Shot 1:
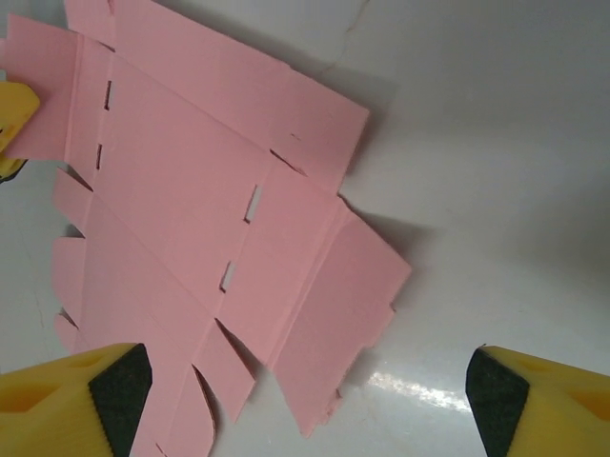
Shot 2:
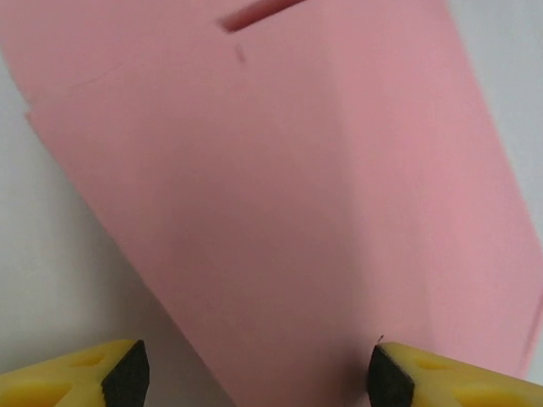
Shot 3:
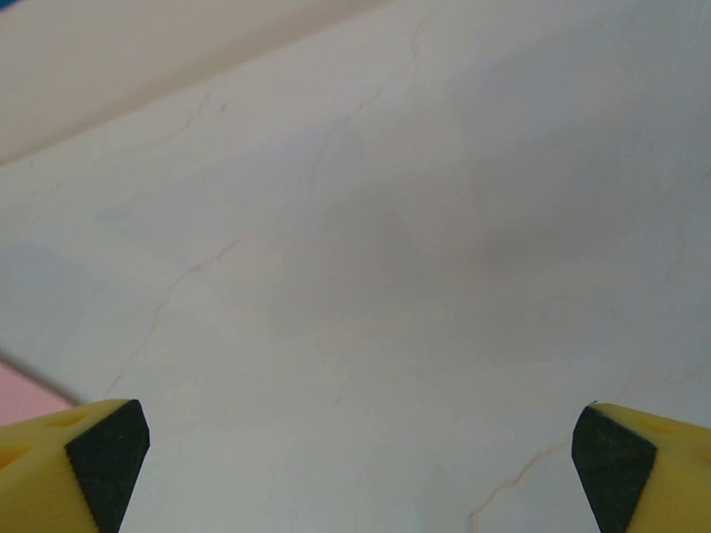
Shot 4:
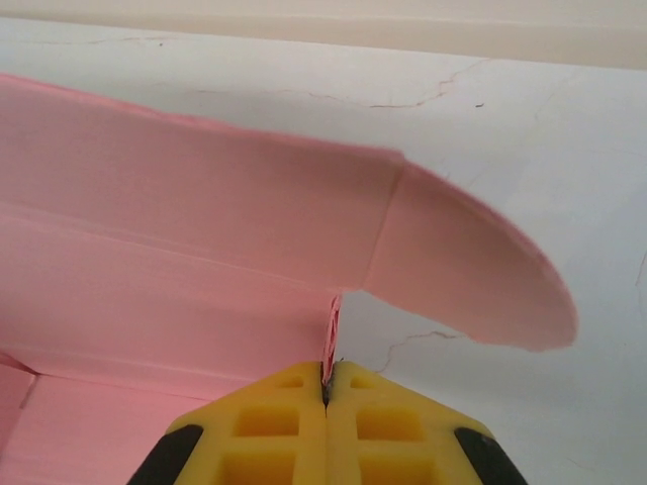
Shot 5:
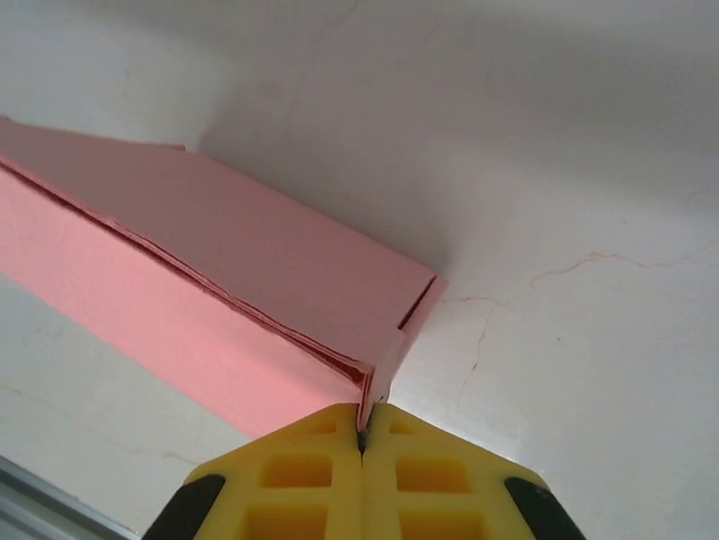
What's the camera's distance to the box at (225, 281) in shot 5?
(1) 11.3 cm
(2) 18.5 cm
(1)
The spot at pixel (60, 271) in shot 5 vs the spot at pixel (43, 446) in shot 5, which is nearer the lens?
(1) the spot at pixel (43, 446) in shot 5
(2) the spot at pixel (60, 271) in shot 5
(2)
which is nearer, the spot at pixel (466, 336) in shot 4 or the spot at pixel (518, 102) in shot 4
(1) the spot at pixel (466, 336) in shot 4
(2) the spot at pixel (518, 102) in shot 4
(1)
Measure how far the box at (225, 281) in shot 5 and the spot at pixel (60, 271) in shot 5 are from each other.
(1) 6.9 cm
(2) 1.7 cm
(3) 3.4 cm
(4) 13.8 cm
(1)
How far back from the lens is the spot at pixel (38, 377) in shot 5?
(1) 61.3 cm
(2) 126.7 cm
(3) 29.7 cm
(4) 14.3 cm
(3)
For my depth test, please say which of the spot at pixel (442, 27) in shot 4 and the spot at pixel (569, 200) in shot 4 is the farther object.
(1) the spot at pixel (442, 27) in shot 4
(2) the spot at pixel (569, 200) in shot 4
(1)
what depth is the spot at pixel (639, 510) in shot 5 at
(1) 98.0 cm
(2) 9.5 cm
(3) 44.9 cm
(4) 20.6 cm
(4)
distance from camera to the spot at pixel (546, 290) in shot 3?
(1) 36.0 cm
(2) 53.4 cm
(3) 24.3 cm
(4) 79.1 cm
(3)
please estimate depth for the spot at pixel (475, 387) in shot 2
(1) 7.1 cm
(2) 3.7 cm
(1)
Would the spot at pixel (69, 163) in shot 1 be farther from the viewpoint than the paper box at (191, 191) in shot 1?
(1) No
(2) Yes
(2)
